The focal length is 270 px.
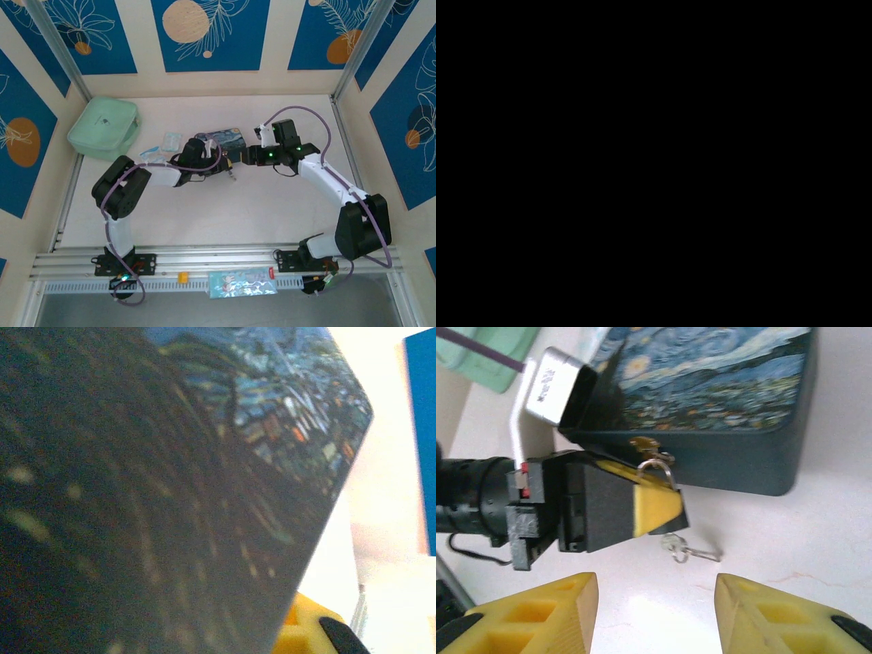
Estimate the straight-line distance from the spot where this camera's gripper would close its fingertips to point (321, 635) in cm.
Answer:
4.2

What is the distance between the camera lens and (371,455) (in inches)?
21.61

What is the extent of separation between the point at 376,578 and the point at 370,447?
0.966 feet

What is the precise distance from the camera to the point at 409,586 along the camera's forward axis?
1.845 feet

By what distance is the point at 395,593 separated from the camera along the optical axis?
0.581 metres

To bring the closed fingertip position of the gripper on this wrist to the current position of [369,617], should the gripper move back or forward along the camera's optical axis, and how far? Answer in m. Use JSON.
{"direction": "forward", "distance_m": 0.530}

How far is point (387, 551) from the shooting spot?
572mm

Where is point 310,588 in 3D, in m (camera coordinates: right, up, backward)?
(0.117, -0.126, -0.337)

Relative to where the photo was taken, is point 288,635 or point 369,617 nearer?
point 288,635

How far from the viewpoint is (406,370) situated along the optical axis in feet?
1.606

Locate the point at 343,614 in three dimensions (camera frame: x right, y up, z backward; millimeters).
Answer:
(216, -217, -459)

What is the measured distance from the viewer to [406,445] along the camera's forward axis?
0.512m

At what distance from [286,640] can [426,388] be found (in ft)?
1.951

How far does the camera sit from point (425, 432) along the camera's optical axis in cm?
49.2

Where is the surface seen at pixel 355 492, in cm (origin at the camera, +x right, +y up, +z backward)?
(29.9, -0.9, -58.0)

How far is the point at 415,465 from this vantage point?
51.2 cm

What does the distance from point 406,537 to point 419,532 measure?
0.087 feet

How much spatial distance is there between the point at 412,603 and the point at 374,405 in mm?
427

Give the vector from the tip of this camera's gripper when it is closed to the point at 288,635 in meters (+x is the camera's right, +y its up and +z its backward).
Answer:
(0.014, 0.003, 0.035)

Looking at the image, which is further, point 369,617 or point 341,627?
point 369,617

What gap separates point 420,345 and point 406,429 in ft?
0.475

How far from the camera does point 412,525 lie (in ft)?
1.755

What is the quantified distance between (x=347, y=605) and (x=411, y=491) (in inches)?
10.14
